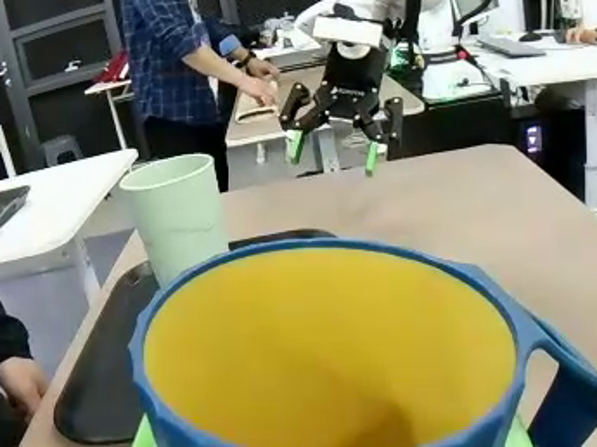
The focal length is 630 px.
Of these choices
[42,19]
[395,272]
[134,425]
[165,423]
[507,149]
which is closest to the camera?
[165,423]

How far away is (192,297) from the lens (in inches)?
4.92

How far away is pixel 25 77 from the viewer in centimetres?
458.8

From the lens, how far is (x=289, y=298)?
137 mm

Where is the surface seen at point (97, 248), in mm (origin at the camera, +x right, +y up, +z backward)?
(-1115, -134, -3363)

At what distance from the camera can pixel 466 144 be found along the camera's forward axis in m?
1.891

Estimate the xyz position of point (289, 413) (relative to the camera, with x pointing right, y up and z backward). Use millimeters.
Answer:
(-2, -45, -144)

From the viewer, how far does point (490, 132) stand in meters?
1.850

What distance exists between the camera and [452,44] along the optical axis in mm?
1824

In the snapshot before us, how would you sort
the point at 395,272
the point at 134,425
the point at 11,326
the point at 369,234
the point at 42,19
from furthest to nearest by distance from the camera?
the point at 42,19
the point at 369,234
the point at 11,326
the point at 134,425
the point at 395,272

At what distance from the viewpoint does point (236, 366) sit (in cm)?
13.5

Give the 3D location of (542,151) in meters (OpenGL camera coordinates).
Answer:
(1.105, 0.333, -2.695)

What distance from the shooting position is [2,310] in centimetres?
60.2

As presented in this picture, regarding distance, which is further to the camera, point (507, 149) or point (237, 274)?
point (507, 149)

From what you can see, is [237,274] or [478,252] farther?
[478,252]

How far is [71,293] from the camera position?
1.172m

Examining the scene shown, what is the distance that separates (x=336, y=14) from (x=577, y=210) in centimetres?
36.4

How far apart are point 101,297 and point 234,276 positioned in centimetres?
59.6

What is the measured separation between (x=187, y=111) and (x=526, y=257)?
4.692ft

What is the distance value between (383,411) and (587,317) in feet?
1.348

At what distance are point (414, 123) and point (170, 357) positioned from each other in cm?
180.8

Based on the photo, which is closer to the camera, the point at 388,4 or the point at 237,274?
the point at 237,274

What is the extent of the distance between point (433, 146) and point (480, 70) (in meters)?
0.287
